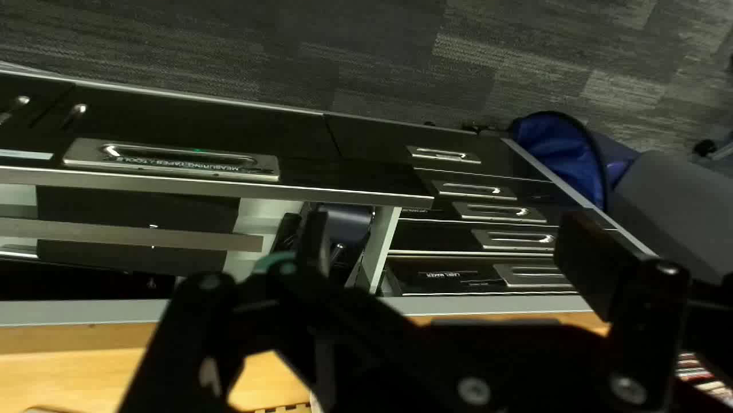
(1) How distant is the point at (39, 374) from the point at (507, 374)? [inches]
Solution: 20.1 inches
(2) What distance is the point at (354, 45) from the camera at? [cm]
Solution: 134.9 centimetres
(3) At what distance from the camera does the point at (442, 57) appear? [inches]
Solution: 56.9 inches
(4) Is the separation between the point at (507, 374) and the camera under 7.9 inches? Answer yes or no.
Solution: yes
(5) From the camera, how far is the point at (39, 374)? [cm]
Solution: 42.0 centimetres
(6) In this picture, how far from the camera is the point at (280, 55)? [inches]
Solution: 51.6 inches
